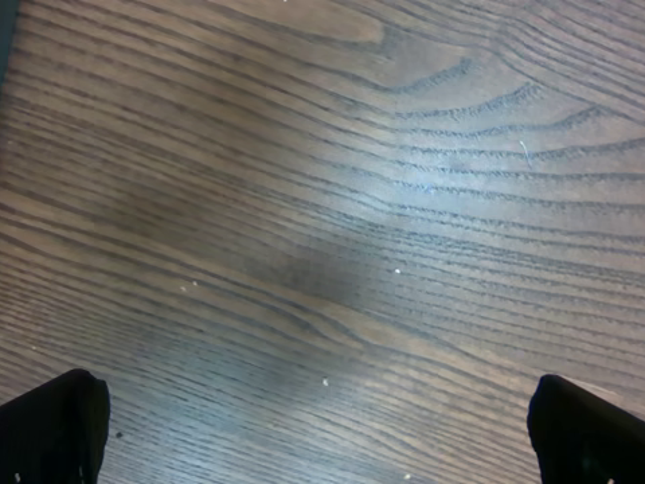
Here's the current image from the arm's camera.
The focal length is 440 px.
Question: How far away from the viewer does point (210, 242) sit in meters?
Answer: 0.196 m

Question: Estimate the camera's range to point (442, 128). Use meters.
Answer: 0.193 m

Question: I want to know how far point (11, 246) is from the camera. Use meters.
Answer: 0.193 m

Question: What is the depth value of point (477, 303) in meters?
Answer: 0.205 m

